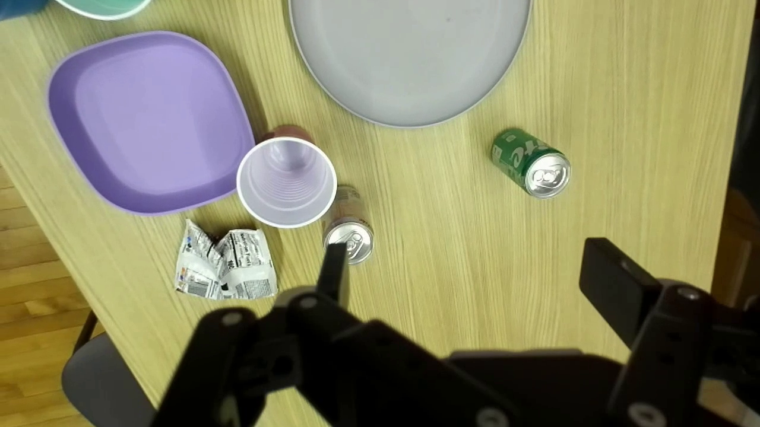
<question>Which of the image's two halves, right or left, should you print if you want the white foil wrapper out of the print?
A) left B) right</question>
<answer>B)</answer>
<question>Sharing only one half of the picture, right or left, which half would mostly leave out the white foil wrapper?
A) right B) left</question>
<answer>A)</answer>
